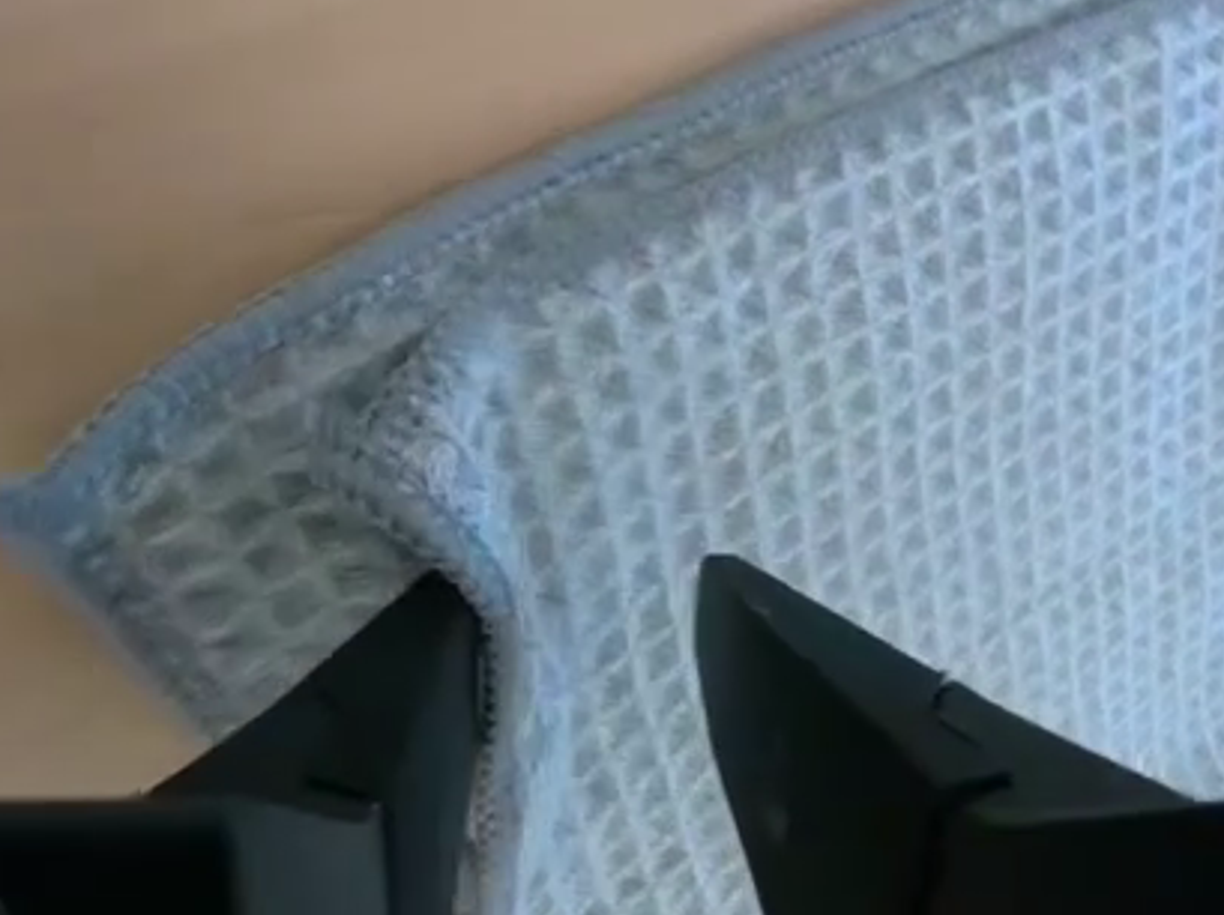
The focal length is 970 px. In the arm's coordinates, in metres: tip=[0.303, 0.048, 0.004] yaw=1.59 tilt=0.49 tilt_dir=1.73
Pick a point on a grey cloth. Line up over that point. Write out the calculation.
Grey cloth: pixel (938, 324)
Where the gripper would land: (545, 587)
Offset right in the image ≈ 0.062 m
Offset up in the image ≈ 0.027 m
Image right, in the arm's axes = (cos(yaw), sin(yaw)) = (cos(1.59), sin(1.59)) = (-0.019, 1.000)
Image up, in the arm's axes = (-sin(yaw), cos(yaw)) = (-1.000, -0.019)
Move = offset right × image right + offset up × image up = 0.062 × (-0.019, 1.000) + 0.027 × (-1.000, -0.019) = (-0.028, 0.061) m
Goal = tip + move = (0.303, 0.048) + (-0.028, 0.061) = (0.275, 0.109) m
Distance to move = √((-0.028)² + 0.061²) = 0.067 m
Lined up before the move (within 0.02 m)? 0.067 ≥ 0.02, so no
